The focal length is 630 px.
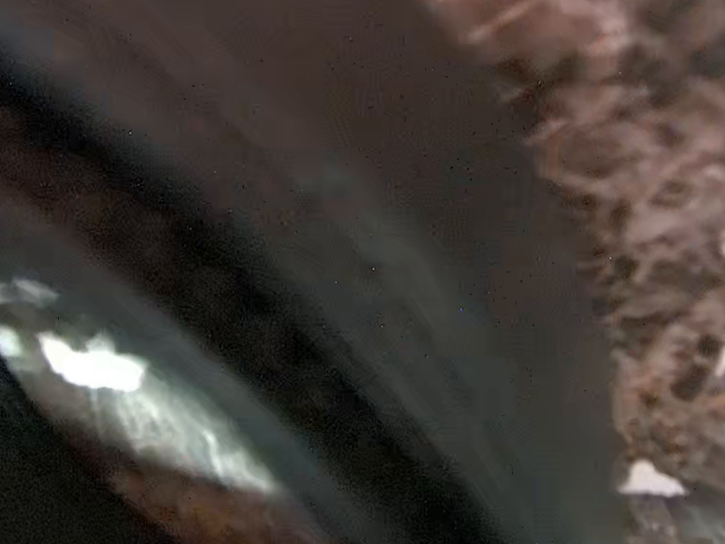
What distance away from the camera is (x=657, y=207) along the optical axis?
6.4cm

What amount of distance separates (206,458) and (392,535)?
0.224 ft

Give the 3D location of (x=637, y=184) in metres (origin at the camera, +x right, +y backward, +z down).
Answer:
(0.030, -0.064, -0.009)

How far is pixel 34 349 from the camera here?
0.118 metres

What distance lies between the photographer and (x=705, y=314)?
68mm

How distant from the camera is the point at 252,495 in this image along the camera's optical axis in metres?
0.118

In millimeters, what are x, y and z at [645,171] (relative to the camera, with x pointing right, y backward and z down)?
(30, -63, -10)

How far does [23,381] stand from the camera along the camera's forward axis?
124 millimetres

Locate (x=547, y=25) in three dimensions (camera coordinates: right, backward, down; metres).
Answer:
(0.019, -0.060, -0.023)

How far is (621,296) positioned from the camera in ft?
0.234

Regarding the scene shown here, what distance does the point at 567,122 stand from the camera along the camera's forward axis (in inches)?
2.51

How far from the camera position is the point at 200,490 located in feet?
0.402

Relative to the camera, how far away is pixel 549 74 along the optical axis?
0.062m

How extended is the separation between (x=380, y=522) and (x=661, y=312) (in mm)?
40
